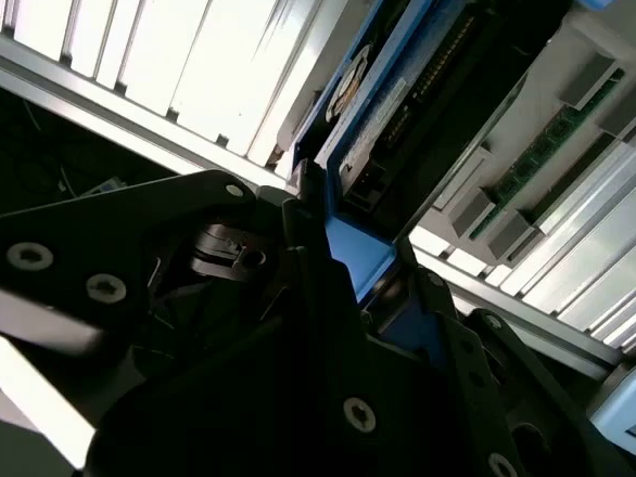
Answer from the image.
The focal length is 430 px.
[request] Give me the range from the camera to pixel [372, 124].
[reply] 5.6 inches
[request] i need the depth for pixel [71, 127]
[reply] 46.0 inches
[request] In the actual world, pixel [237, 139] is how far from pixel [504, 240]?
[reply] 8.4 inches
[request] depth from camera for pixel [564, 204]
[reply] 13.0 inches
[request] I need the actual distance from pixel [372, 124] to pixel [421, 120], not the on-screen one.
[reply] 0.8 inches
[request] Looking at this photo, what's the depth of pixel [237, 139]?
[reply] 12.4 inches
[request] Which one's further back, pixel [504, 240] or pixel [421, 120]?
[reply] Pixel [504, 240]
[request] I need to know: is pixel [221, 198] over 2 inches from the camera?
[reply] Yep
